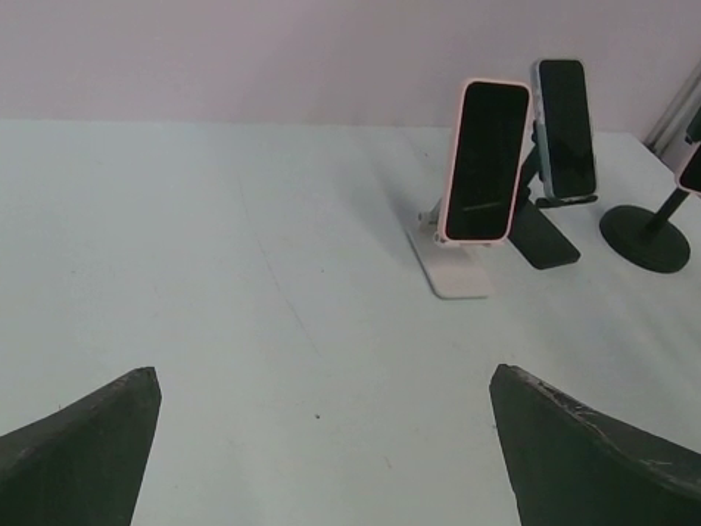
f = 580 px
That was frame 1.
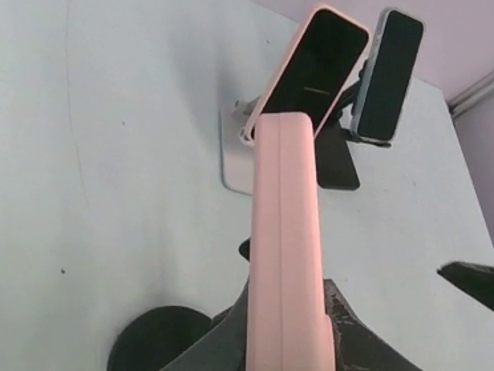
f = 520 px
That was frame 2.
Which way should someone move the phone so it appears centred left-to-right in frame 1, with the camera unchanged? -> left
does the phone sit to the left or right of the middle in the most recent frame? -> right
